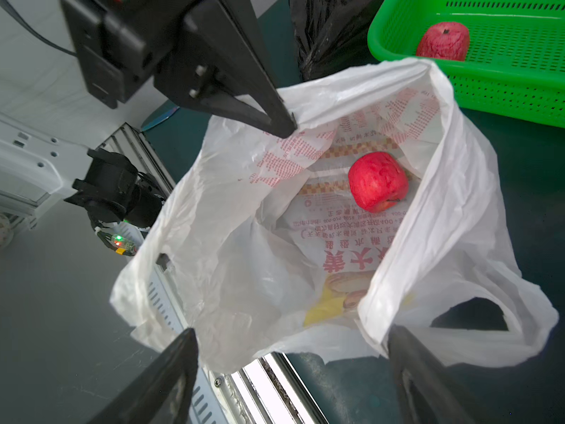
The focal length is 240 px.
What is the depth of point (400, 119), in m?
0.195
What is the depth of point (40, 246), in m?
0.526
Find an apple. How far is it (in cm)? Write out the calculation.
Position in the image: (378, 180)
Edge pixels: (364, 155), (390, 207)
Size in pixels = √((390 - 364)² + (207 - 155)²) = 58 px
Actual size ≈ 6.8 cm
Distance = focal length · actual size / size in pixels = 240 · 6.8 / 58 = 28.1 cm
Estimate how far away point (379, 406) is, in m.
0.268
